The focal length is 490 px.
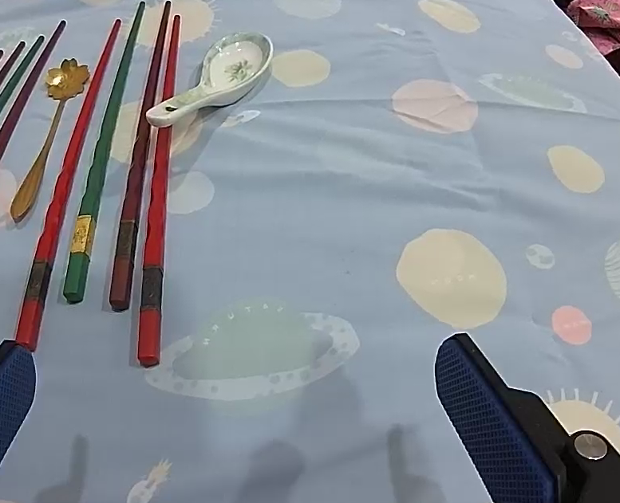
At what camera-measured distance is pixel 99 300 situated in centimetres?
18.0

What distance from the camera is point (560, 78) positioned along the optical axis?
286mm

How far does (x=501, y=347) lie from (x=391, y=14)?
0.237 meters

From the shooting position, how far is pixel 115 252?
193 millimetres

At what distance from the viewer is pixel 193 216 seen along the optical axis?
0.206 meters

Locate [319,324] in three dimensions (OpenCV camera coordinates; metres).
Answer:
(0.004, 0.027, 0.182)

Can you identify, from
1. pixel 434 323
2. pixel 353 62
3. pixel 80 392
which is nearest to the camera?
pixel 80 392

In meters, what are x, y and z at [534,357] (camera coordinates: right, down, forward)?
(0.089, 0.043, 0.178)

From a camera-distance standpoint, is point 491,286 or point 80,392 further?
point 491,286

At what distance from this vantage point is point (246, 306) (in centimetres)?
18.4

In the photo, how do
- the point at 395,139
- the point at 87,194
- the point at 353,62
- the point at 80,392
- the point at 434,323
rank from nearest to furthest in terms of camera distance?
the point at 80,392
the point at 434,323
the point at 87,194
the point at 395,139
the point at 353,62

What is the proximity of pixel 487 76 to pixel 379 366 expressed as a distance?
0.198m

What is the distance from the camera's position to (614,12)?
839mm

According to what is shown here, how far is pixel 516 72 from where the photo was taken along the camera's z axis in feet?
0.930

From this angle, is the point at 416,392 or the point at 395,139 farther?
the point at 395,139

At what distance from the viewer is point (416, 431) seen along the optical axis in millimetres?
160

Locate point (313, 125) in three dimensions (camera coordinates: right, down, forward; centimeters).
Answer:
(0.2, -6.2, 24.2)

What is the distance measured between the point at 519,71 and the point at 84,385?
298mm

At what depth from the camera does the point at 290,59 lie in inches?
10.72

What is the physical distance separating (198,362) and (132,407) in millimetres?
29

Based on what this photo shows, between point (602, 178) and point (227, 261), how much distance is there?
20.3cm

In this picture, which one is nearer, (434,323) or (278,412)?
(278,412)

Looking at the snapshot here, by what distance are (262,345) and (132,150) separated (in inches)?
4.70
